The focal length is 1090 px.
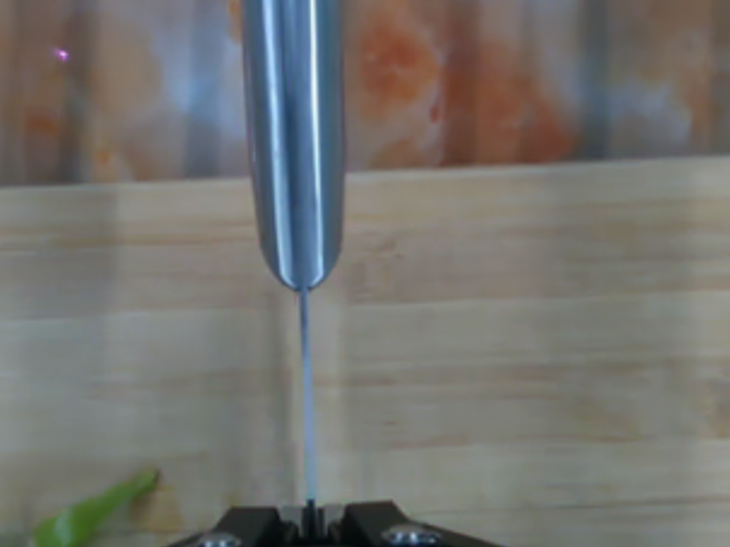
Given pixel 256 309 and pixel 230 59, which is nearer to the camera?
pixel 256 309

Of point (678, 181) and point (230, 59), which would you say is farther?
point (230, 59)

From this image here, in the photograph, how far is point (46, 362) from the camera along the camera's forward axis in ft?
1.017

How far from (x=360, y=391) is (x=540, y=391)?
5.1cm

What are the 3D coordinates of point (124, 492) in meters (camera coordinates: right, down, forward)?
(-0.067, 0.061, 0.304)

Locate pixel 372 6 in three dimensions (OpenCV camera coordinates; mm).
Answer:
(2, -84, 341)

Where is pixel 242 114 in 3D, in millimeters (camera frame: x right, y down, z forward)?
(-38, -50, 337)

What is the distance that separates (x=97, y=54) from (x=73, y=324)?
8.8 cm

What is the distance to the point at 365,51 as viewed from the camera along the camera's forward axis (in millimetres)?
339

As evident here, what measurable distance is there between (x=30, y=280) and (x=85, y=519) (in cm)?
7.0

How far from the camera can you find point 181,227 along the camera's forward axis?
315 mm

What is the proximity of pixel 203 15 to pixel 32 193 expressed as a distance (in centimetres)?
7.9

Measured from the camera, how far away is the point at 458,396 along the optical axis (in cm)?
30.8

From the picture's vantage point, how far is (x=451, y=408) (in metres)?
0.308

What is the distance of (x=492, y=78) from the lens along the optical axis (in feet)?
1.109

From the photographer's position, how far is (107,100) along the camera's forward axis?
0.337m

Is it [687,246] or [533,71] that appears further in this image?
[533,71]

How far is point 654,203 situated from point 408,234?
0.071m

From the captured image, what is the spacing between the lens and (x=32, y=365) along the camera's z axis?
0.310m

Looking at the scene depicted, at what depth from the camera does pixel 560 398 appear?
12.14 inches

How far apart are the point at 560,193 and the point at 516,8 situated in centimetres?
6.6
